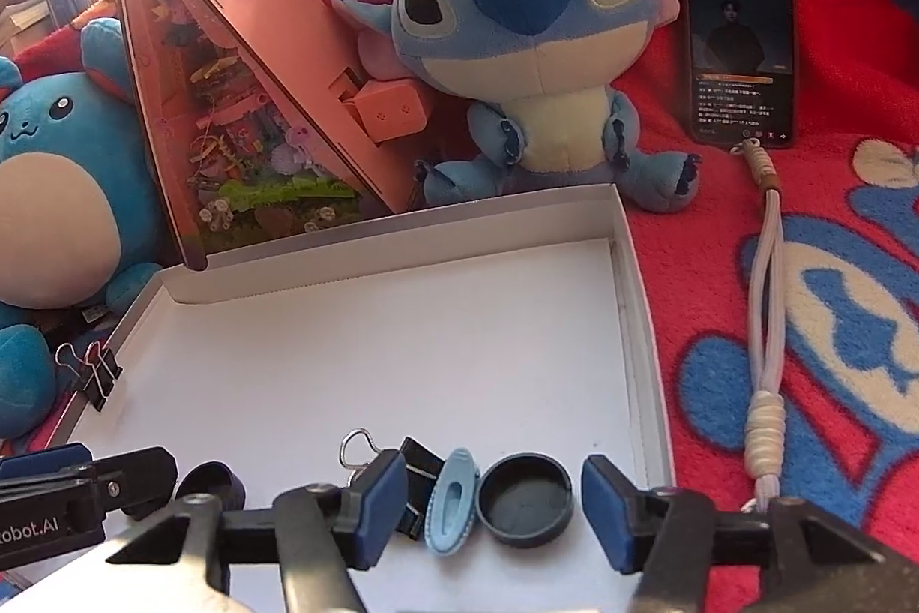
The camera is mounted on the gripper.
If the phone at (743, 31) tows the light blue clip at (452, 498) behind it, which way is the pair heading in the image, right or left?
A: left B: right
B: right

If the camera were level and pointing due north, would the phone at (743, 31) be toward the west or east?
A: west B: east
B: east

